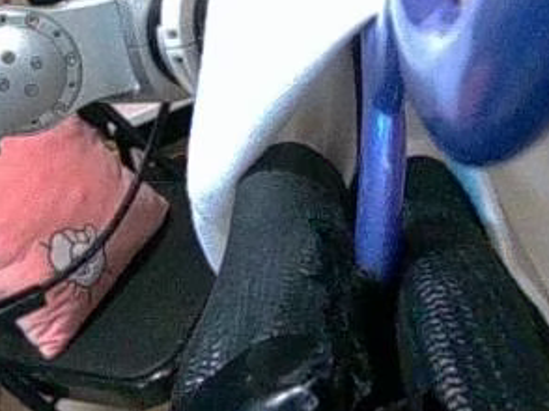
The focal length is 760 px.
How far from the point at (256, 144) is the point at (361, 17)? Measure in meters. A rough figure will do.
about 0.02 m
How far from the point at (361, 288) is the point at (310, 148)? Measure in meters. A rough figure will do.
about 0.03 m
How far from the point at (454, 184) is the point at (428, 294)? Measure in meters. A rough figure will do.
about 0.02 m
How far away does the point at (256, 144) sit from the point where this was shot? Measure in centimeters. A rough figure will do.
about 10 cm
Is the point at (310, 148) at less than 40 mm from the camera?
no
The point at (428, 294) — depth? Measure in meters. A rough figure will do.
about 0.07 m
